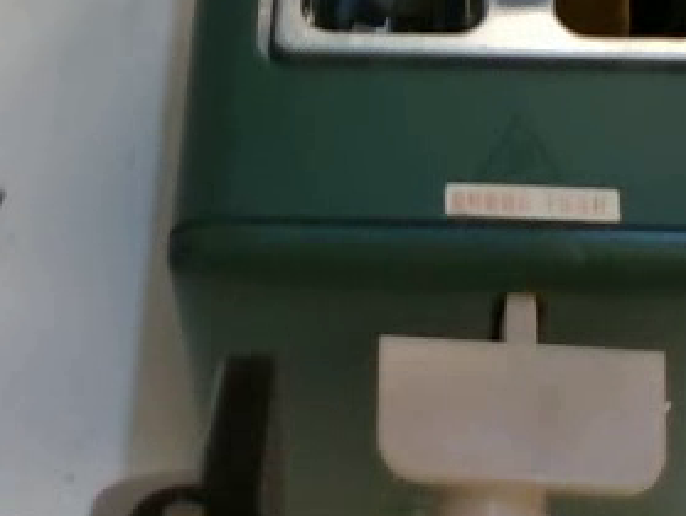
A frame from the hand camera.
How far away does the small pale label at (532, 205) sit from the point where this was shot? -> around 25.7 cm
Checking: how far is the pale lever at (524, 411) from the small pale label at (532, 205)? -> around 3.7 cm
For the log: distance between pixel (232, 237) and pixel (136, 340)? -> around 17.8 cm
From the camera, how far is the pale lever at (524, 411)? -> around 26.5 cm
